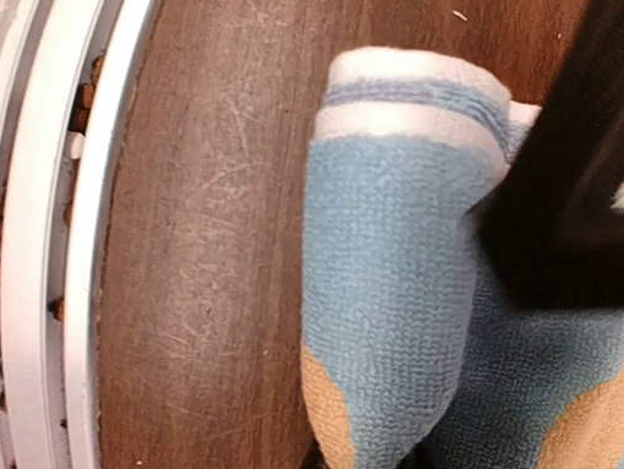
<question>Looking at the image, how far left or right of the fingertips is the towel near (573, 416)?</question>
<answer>5.9 cm right</answer>
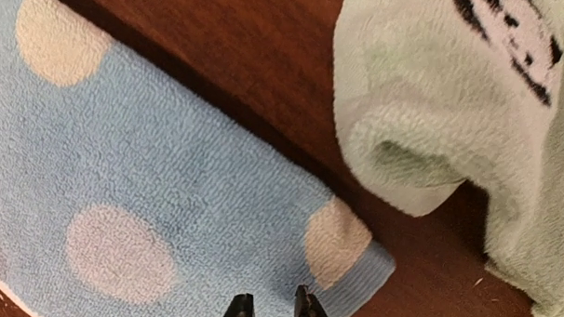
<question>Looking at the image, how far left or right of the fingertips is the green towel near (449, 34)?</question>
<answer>4.5 cm right</answer>
